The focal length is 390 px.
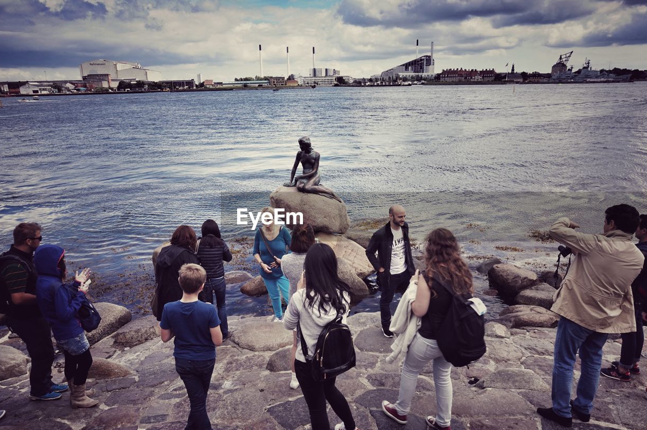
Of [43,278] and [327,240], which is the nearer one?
[43,278]

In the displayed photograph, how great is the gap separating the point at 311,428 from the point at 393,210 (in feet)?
11.3

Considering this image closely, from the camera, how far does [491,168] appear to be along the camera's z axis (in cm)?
3008

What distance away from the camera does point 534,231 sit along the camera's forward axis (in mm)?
16222

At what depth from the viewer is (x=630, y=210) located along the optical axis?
3.93m

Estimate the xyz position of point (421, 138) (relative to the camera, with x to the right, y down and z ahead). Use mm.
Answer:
(11916, -9260, 47333)

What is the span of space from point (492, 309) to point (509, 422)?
5562 mm

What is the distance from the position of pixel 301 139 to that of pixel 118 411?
373 inches

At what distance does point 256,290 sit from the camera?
34.5 ft

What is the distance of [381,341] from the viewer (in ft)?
22.1

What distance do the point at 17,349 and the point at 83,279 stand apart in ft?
13.0

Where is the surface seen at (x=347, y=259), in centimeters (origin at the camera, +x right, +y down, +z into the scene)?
(73, 134, 1165)

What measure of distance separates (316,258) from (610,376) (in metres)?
4.62

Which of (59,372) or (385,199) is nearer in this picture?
(59,372)

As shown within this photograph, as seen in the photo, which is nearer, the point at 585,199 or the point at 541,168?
the point at 585,199

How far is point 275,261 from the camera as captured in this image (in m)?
7.29

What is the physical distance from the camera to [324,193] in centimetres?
1326

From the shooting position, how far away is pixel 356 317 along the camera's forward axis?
8.02 m

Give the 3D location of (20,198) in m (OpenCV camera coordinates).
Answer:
(-17.89, -0.96, 22.91)

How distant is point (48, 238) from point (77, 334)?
14582 millimetres

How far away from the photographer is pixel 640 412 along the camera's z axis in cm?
444

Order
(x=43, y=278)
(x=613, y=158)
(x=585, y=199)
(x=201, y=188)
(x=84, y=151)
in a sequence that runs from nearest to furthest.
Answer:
(x=43, y=278) → (x=585, y=199) → (x=201, y=188) → (x=613, y=158) → (x=84, y=151)

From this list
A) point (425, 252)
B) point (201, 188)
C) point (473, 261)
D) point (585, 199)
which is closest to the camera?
point (425, 252)
